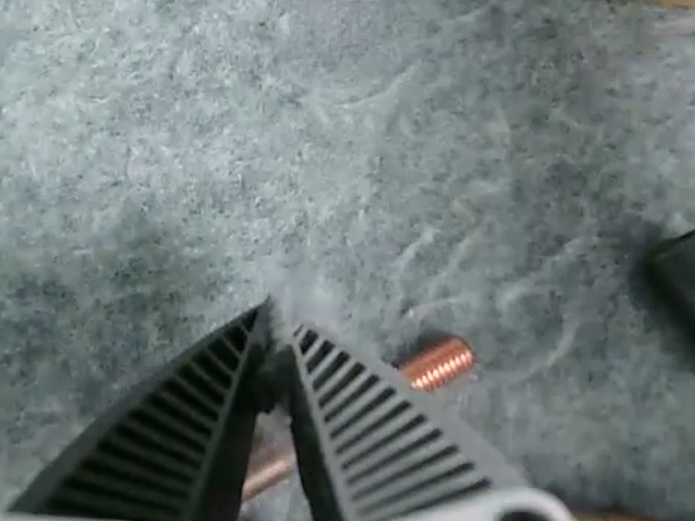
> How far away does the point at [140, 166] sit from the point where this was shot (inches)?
6.7in
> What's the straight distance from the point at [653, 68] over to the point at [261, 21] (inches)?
4.1in
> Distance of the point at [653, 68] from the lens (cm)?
18.1cm
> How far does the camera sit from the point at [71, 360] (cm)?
16.3cm
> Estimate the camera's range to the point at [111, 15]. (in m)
0.178m
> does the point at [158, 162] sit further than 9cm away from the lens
yes
